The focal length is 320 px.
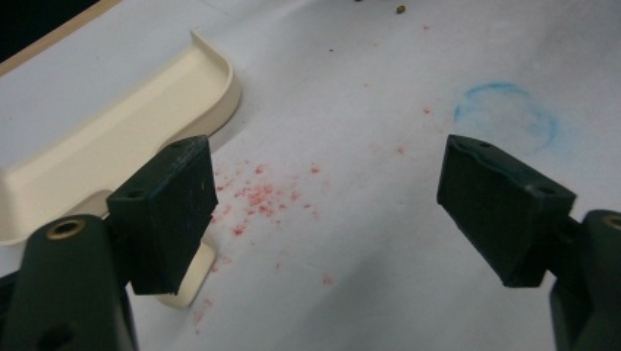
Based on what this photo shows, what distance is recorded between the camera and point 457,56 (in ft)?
0.617

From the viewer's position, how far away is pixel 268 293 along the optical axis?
0.466ft

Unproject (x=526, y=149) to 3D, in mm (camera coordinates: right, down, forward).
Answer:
(101, -12, 148)

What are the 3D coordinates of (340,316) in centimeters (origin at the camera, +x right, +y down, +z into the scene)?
(1.2, 5.8, 13.0)

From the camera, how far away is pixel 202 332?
0.140 metres

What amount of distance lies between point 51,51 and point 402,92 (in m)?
0.357

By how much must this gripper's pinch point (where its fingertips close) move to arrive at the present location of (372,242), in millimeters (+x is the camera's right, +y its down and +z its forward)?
(23, 34, 35)

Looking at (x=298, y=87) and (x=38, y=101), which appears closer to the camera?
(x=298, y=87)

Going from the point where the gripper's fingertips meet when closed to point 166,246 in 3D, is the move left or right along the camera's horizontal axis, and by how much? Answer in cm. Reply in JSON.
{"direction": "left", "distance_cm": 4.0}

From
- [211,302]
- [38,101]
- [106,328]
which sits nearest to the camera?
[106,328]

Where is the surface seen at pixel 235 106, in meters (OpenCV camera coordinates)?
(-0.049, -0.045, 0.205)

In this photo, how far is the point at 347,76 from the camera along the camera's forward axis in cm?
20.1

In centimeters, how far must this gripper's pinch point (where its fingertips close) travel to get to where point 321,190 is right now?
5.7

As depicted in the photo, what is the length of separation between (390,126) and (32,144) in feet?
0.885

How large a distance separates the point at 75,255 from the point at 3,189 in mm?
223

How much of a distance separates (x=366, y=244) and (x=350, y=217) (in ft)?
0.051

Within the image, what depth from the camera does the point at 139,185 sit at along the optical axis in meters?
0.077

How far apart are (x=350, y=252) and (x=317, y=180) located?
4.2 centimetres

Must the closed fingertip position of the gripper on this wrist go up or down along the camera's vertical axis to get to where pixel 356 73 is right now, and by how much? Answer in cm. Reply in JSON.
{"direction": "up", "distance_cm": 6.0}

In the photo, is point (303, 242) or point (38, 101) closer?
point (303, 242)

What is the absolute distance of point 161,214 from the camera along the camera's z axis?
75mm

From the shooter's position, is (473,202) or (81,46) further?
(81,46)

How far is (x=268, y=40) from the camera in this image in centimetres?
24.3

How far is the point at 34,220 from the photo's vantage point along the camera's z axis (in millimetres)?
200

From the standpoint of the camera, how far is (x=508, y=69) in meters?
0.174

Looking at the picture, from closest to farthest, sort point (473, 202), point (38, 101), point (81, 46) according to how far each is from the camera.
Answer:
point (473, 202) < point (38, 101) < point (81, 46)

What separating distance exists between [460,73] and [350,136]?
0.073m
